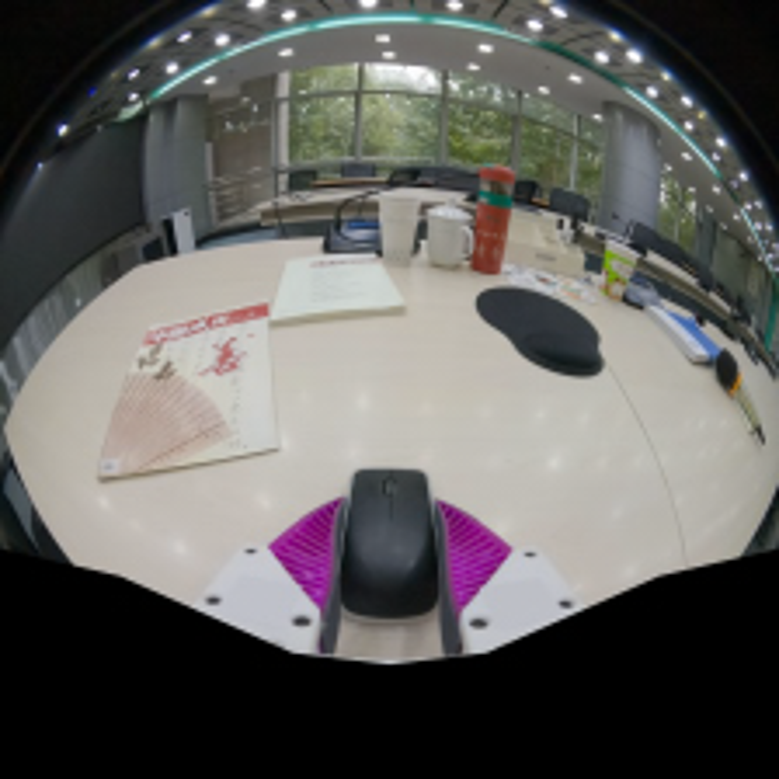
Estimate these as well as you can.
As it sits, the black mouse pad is 0.6 inches tall.
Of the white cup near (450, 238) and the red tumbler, the white cup is less tall.
